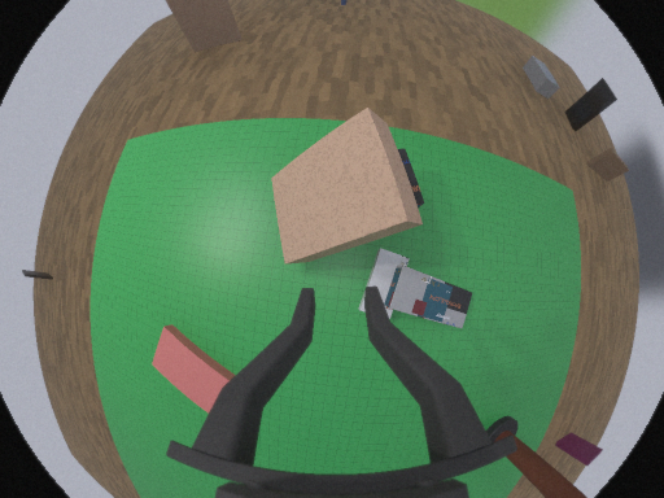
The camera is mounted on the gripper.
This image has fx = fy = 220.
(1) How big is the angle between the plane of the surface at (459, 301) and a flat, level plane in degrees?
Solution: Around 11°
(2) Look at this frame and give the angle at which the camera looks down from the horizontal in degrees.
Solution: Around 82°
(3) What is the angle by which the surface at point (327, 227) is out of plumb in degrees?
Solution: Around 49°
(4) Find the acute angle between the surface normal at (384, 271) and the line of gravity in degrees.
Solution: Around 0°
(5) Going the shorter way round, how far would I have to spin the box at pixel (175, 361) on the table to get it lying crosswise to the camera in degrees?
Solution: Around 29°
